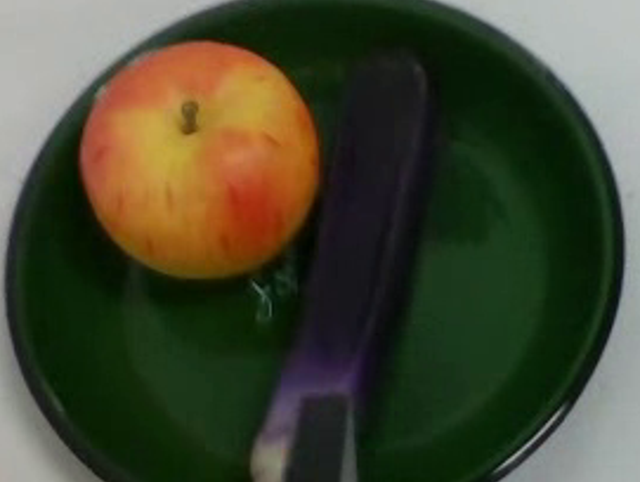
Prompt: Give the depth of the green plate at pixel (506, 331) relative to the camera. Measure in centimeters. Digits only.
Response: 51.6

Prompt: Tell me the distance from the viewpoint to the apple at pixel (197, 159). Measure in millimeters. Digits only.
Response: 489

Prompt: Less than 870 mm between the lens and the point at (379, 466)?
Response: Yes

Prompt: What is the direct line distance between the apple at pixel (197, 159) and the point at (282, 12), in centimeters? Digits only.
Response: 10.6

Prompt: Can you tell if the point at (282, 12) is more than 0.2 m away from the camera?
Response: Yes

